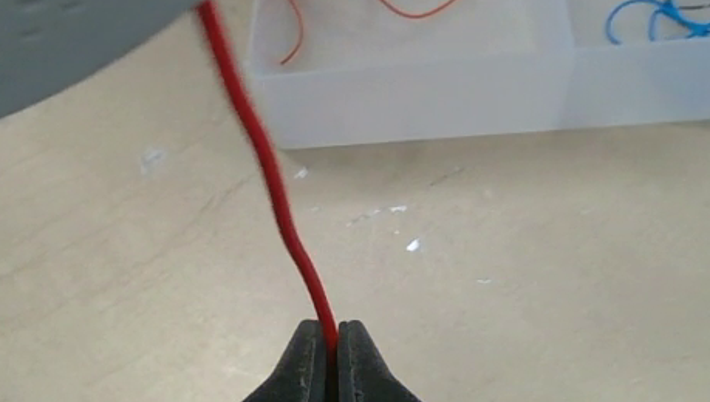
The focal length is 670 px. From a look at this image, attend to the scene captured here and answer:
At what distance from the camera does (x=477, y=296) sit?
0.302 metres

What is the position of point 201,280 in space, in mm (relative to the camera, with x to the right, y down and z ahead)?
(-75, 39, 323)

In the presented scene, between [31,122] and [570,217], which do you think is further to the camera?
[31,122]

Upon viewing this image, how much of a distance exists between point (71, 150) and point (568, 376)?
0.938ft

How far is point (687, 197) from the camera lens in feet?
1.032

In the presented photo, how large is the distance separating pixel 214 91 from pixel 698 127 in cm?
25.3

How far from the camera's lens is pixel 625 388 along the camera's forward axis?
27.3 centimetres

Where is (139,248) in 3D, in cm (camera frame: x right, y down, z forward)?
(-10.9, 2.4, 33.7)

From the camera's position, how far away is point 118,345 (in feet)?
1.020

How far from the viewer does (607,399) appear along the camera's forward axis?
0.272m

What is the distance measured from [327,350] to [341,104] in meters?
0.213

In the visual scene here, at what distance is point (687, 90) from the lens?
1.032 ft

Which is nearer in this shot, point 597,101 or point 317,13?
point 597,101

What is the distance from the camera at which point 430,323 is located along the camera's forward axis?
298mm

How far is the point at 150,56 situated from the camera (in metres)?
0.406

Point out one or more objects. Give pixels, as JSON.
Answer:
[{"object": "clear two-part tray", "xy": [568, 30]}, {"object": "red cable", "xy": [276, 184]}]

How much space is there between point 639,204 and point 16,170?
328 millimetres

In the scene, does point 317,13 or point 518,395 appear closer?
point 518,395
